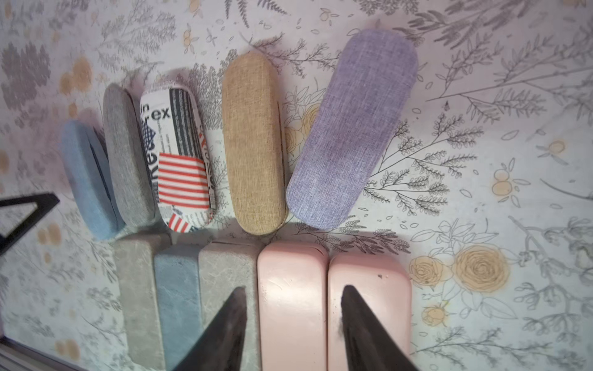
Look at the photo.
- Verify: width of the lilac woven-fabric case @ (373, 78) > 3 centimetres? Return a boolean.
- True
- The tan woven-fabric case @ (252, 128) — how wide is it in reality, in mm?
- 59 millimetres.
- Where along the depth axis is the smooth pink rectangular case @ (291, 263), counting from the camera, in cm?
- 20.1 centimetres.
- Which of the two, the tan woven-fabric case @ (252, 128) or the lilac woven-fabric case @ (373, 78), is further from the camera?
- The tan woven-fabric case.
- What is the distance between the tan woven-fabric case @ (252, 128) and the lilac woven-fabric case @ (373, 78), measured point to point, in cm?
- 11.1 centimetres.
